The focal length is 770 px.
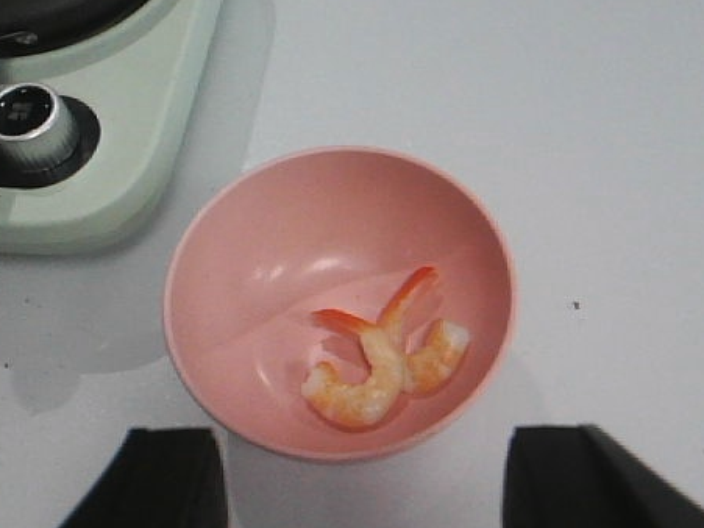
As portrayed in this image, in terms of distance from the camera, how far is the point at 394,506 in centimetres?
31.1

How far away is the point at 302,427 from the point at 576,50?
0.859 ft

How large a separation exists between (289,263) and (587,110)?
18.4 cm

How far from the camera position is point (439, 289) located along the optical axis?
333 millimetres

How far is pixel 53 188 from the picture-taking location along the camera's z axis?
320mm

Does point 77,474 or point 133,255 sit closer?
point 77,474

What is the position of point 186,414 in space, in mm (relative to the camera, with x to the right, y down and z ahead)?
(-72, 66, 334)

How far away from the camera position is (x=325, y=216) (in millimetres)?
341

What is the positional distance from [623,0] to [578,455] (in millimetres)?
407

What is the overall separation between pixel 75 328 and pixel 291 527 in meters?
0.137

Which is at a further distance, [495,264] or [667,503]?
[495,264]

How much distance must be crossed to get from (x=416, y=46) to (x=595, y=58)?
0.098 m

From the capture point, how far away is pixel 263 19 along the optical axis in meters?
0.451

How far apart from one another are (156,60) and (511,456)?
0.969ft

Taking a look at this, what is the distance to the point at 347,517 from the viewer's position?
310mm

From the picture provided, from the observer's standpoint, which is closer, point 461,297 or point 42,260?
point 461,297

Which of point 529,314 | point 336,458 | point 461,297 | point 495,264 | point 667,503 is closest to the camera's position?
point 667,503

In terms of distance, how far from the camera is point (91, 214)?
12.48 inches

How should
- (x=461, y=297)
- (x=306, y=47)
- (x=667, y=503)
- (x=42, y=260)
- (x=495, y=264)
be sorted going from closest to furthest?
(x=667, y=503) < (x=495, y=264) < (x=461, y=297) < (x=42, y=260) < (x=306, y=47)

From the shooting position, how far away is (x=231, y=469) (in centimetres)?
32.2

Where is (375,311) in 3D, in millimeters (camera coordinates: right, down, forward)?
(10, 21, 343)

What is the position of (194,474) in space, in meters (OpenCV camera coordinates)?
(-0.020, 0.027, 0.099)

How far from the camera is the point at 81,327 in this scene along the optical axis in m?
0.356
